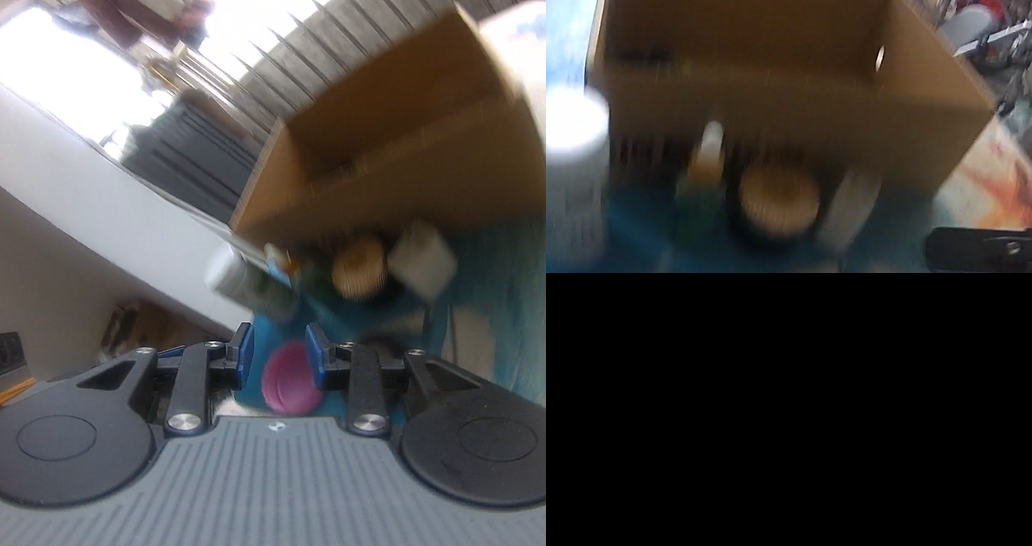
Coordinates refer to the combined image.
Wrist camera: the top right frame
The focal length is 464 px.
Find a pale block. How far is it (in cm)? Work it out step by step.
Pixel: (850, 208)
Edge pixels: (828, 251), (869, 169)
Size in pixels = √((869 - 828)² + (251 - 169)²) = 92 px
Physical size ≈ 6.6 cm
Depth = focal length · physical size / size in pixels = 464 · 6.6 / 92 = 33.3 cm
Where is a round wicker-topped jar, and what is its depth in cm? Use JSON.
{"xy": [777, 199], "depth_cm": 29.2}
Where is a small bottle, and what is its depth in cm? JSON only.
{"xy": [707, 163], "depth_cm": 25.6}
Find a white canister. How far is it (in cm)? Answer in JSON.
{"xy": [562, 175], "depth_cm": 20.4}
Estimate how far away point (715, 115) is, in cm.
27.0
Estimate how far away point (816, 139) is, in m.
0.304
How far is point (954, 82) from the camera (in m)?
0.362
